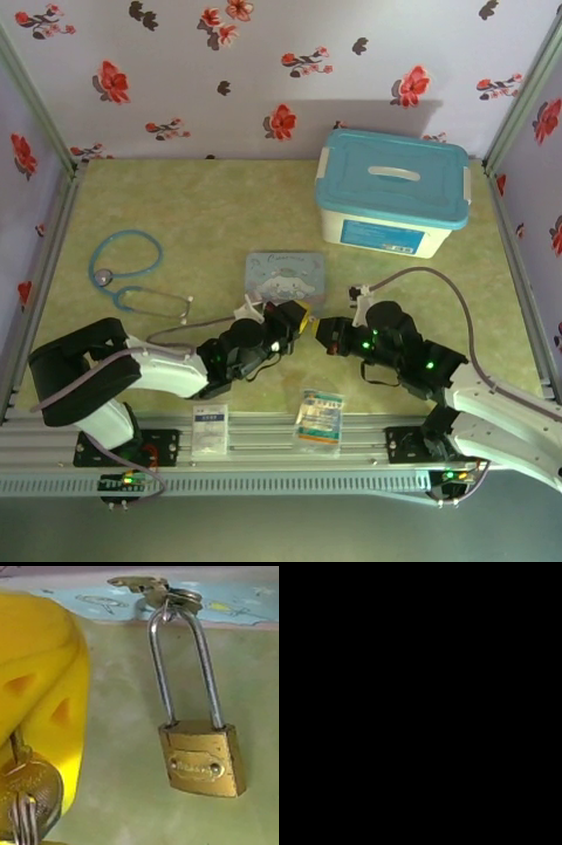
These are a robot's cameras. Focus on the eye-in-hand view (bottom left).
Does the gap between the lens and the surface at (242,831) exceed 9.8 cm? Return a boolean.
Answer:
true
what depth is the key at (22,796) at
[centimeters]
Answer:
It's 9.5 cm away.
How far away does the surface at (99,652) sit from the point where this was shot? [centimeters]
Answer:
28.4 cm, roughly.
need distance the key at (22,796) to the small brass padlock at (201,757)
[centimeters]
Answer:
Around 13.0 cm, point to point.
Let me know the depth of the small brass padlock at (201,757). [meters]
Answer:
It's 0.218 m away.
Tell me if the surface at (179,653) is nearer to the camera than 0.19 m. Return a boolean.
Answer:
false
